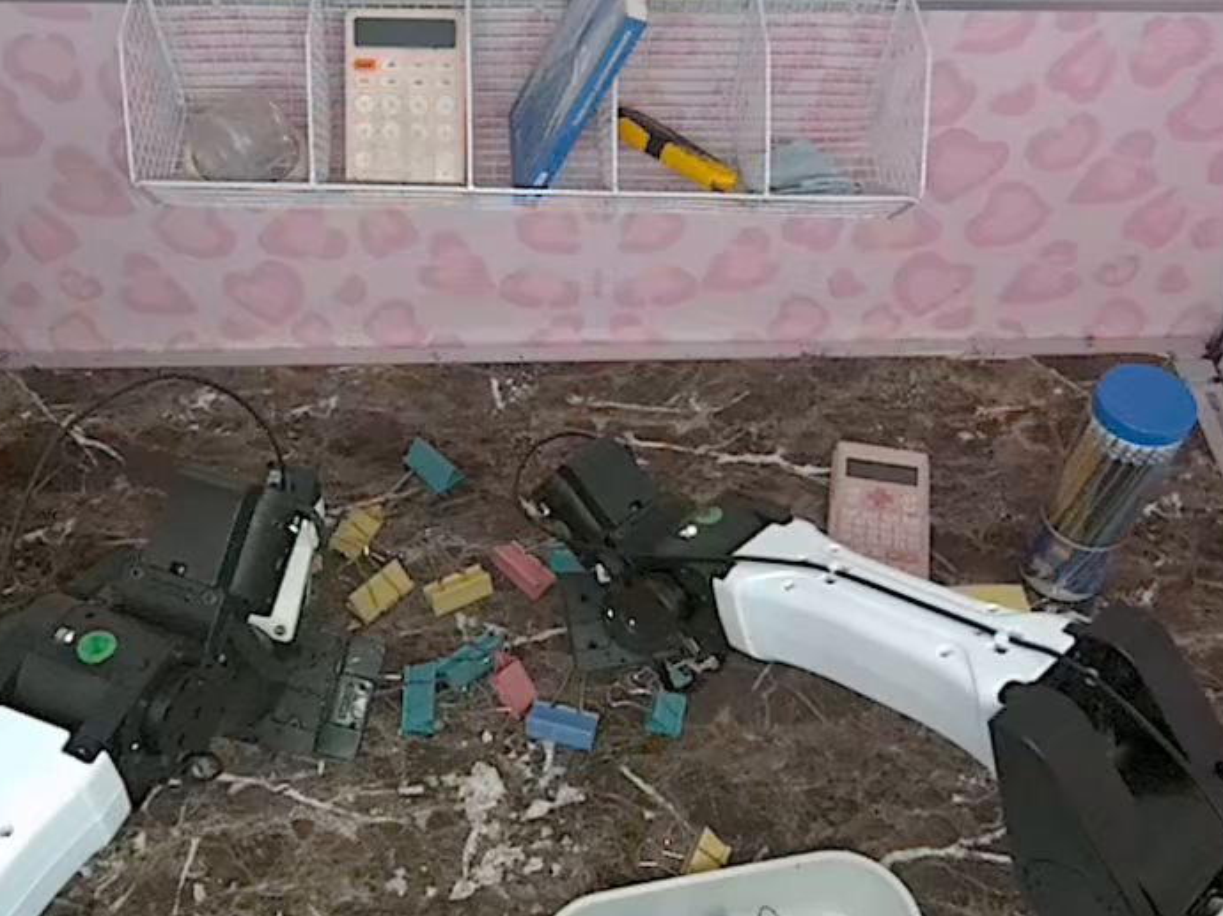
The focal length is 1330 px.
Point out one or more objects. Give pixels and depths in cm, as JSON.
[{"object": "pencil jar blue lid", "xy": [1142, 413], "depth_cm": 92.7}]
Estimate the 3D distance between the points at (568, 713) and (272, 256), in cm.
49.7
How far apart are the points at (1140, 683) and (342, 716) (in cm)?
39.3
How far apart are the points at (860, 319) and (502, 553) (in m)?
0.433
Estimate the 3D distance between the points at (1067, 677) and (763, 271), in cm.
69.0
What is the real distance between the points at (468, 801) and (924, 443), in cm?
51.6
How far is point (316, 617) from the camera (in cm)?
105.5
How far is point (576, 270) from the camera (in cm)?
120.6
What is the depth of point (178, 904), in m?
0.904
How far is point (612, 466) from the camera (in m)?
0.781
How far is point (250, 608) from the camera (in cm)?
60.4
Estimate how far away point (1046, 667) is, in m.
0.559
